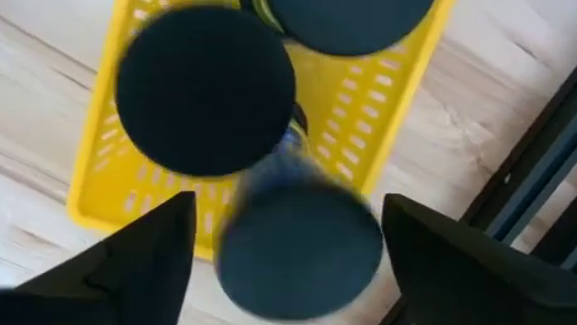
Of point (431, 124) and point (281, 305), the one nearer the lens is point (281, 305).
Of point (292, 302) and point (180, 180), the one nearer the lens is point (292, 302).
Of point (287, 82) and point (418, 109), the one nearer the lens is point (287, 82).
Measured from the camera, point (164, 207) is 9.3 centimetres away.
The distance from point (418, 109) to point (180, 180) is 13.2 centimetres.
Point (431, 124) and point (287, 82) sit about 14.4 centimetres from each other.
The Euclidean distance from point (292, 302) to point (164, 207) measures 3.9 centimetres.
